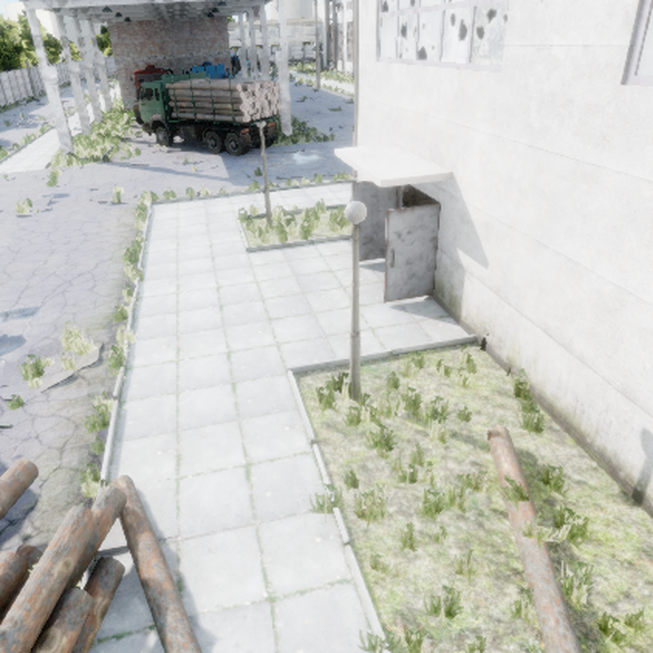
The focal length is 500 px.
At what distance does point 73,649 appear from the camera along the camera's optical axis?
506 centimetres

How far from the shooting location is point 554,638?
525 cm

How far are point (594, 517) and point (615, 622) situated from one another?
1310mm

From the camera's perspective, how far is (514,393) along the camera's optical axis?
8674 mm

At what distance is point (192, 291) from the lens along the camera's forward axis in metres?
12.2

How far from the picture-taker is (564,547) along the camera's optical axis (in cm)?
641

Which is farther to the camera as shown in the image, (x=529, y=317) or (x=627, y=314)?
(x=529, y=317)

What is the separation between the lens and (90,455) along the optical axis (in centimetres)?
762

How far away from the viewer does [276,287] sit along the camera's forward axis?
1232 centimetres

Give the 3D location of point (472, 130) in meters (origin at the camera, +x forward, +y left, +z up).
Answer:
(8.76, -2.59, 3.54)

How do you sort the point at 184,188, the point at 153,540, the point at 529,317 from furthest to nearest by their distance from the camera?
the point at 184,188 > the point at 529,317 > the point at 153,540

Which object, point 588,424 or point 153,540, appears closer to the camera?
point 153,540

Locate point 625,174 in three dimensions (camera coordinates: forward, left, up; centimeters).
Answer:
(595, -350, 183)

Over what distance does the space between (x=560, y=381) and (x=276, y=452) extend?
443cm

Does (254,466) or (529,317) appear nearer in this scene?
(254,466)

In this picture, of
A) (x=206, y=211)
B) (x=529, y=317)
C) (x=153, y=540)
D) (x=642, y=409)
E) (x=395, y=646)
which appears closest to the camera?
(x=395, y=646)

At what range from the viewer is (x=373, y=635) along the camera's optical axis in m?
5.54

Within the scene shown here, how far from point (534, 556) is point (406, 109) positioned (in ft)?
30.1

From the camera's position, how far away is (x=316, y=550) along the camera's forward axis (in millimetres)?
6337

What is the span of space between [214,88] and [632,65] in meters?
22.3

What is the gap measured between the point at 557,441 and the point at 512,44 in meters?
5.99

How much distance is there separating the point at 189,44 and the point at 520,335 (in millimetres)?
45873

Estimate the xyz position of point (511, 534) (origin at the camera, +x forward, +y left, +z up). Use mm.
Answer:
(6537, -2229, -2497)
